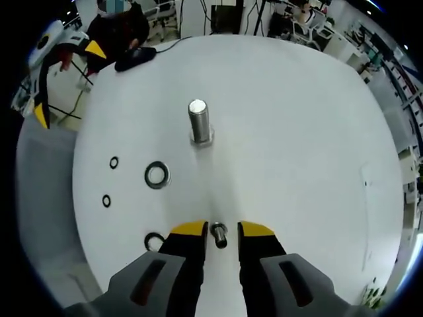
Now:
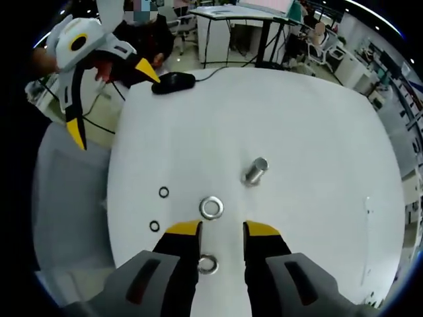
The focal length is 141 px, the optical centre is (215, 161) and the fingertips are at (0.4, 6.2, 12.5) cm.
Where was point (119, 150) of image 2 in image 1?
[86, 132]
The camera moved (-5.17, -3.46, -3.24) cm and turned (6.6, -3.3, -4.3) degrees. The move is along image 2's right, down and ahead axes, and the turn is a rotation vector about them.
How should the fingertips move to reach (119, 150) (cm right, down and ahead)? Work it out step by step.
Same point in image 1: (86, 132)
Lens distortion: too large to triangulate
Depth by eye ≈ 23.6 cm
Right of the camera ≈ -19.4 cm
Down from the camera ≈ -2.3 cm
From the fingertips = (right, down, depth) − fingertips = (-19.4, -2.3, 23.6) − (0.4, 6.2, 12.5) = (-19.8, -8.5, 11.1) cm
Between the fingers? no
